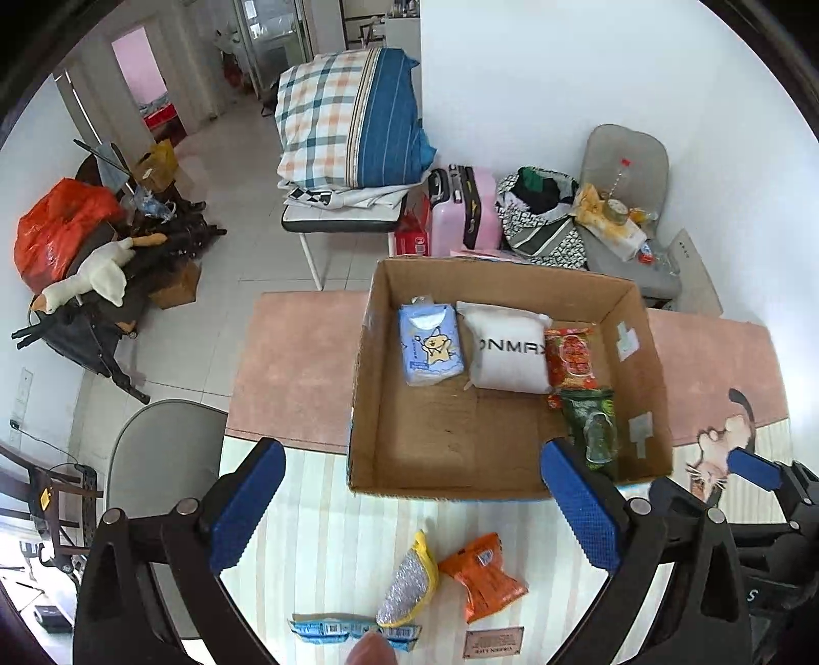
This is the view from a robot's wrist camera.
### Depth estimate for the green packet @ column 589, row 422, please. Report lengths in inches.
That's 12.4 in.

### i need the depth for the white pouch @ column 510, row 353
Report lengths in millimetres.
Roughly 356 mm.

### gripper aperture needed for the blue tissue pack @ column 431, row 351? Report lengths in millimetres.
About 73 mm, judging by the image.

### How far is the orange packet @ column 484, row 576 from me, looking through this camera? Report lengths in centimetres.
Roughly 27.0 cm.

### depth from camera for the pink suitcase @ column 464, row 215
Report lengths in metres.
Roughly 0.894 m.

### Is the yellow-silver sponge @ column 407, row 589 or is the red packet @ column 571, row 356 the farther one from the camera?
The farther one is the red packet.

